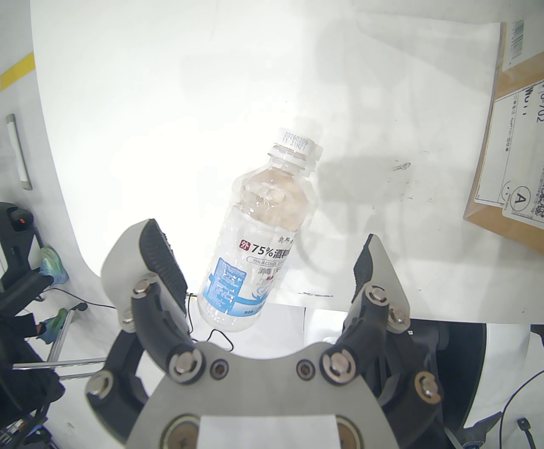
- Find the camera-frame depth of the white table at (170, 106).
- about 0.202 m
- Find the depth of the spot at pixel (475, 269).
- about 0.169 m
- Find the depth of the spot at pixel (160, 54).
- about 0.188 m
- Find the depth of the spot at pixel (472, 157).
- about 0.150 m
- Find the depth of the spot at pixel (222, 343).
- about 1.108 m
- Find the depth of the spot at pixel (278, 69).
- about 0.167 m
